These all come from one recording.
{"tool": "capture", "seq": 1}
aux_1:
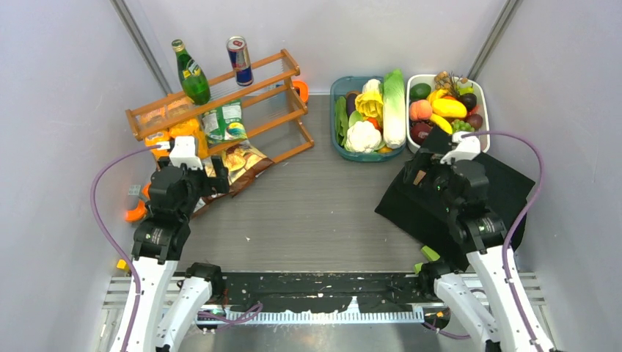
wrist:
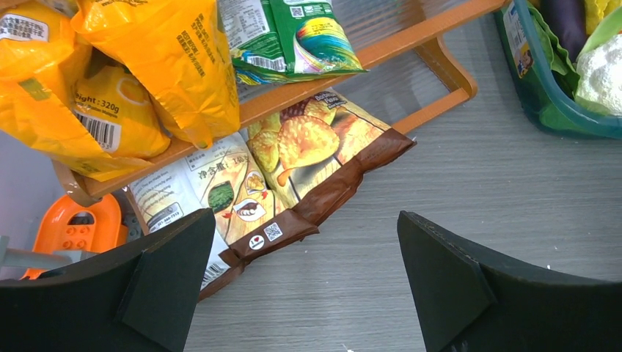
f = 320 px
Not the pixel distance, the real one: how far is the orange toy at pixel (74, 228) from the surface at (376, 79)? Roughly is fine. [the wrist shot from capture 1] approx. 450 mm
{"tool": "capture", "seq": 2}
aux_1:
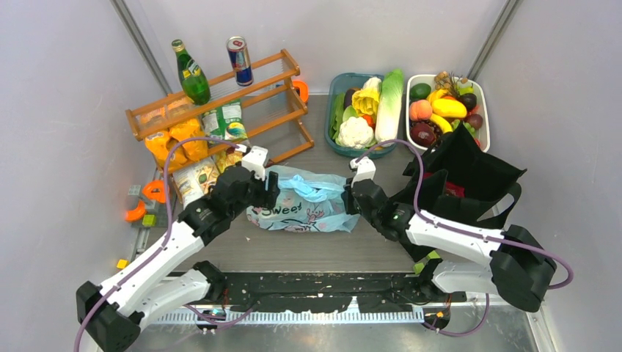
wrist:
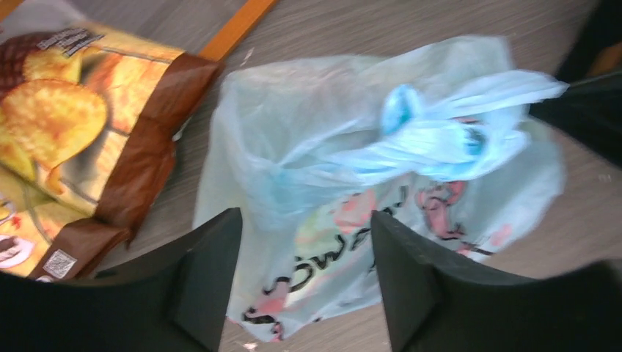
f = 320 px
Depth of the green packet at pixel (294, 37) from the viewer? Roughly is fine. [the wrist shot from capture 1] approx. 291 mm
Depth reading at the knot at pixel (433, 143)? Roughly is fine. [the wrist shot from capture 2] approx. 180 mm
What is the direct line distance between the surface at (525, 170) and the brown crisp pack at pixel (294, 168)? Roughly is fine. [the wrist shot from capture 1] approx. 344 mm
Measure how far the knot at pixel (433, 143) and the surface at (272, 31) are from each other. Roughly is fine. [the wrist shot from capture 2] approx. 246 mm
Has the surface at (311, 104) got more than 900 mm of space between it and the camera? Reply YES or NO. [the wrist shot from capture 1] NO
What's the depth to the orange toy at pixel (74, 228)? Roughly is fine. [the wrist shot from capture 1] approx. 369 mm
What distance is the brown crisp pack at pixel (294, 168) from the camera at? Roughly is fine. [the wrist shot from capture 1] approx. 363 mm
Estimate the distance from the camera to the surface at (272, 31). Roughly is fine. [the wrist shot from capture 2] approx. 348 mm
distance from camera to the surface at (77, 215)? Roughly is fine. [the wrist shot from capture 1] approx. 379 mm
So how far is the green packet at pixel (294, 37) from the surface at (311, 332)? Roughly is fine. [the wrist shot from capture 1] approx. 320 mm
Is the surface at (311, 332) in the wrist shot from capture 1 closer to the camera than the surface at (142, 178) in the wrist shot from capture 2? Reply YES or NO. NO
